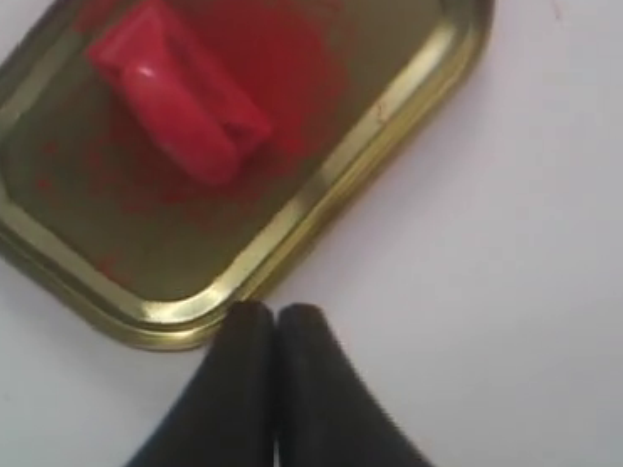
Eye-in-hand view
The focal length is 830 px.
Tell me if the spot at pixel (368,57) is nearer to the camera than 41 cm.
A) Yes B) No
A) Yes
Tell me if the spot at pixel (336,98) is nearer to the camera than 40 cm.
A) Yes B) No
A) Yes
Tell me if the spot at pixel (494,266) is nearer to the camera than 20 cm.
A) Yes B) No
B) No
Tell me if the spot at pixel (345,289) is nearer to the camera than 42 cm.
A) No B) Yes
B) Yes
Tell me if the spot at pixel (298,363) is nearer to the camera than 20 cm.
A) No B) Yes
B) Yes
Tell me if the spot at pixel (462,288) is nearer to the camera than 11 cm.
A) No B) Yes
A) No
